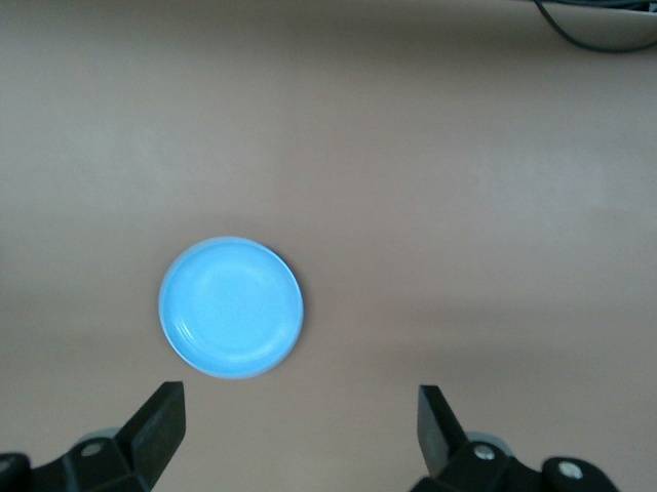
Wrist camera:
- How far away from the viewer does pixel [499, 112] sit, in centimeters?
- 57.4 centimetres
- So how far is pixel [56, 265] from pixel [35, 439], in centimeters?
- 26.2 centimetres
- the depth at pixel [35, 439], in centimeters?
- 58.2 centimetres
